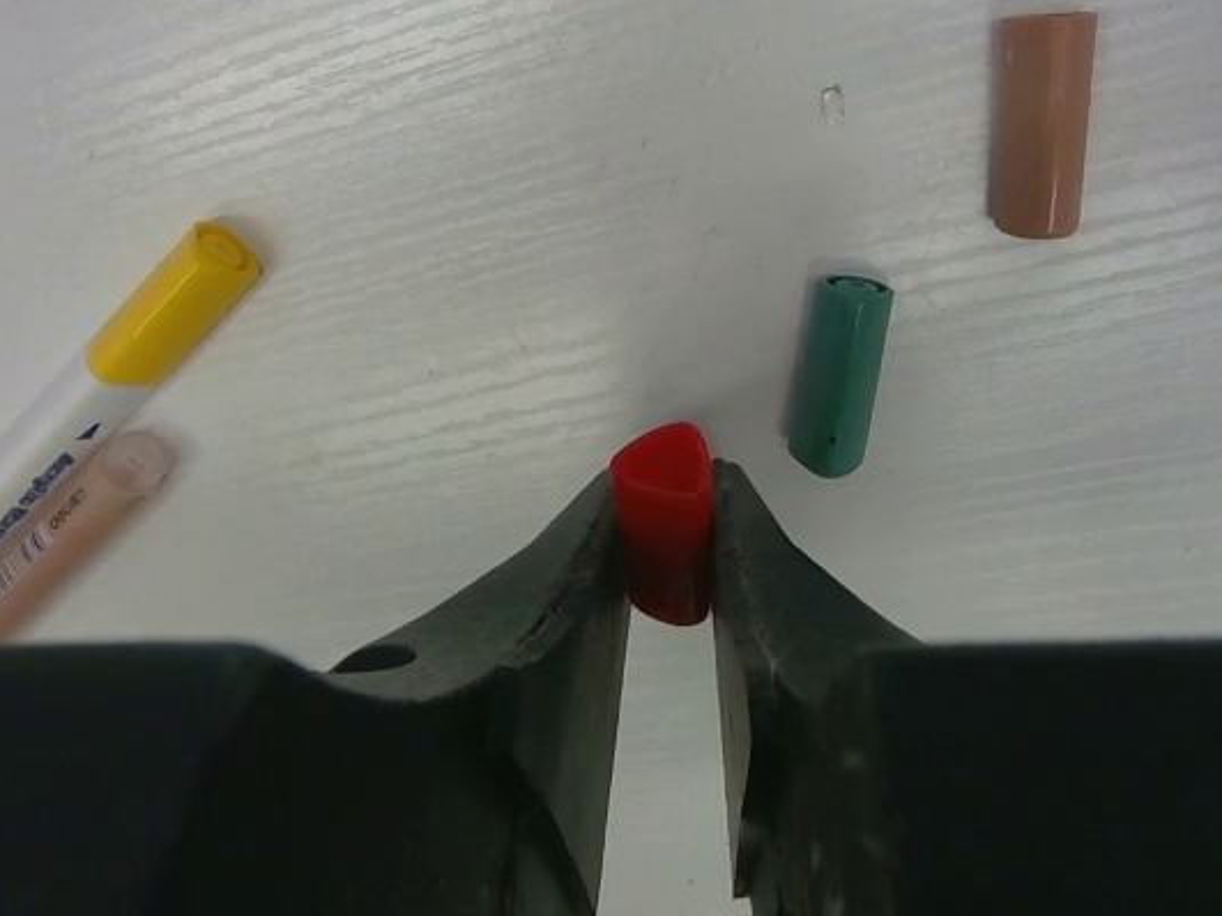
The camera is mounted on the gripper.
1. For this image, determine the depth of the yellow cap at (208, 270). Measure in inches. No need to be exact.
6 in.
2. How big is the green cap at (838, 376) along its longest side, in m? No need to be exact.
0.03 m.
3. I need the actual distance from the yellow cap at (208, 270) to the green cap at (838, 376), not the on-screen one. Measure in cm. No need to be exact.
10 cm.
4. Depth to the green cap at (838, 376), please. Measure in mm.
142 mm.
